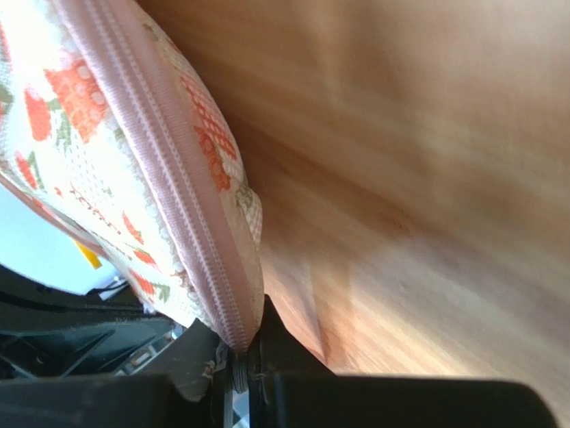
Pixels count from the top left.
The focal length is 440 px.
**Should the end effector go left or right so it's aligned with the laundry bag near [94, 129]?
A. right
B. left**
B. left

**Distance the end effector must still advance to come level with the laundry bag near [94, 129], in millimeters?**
7 millimeters.

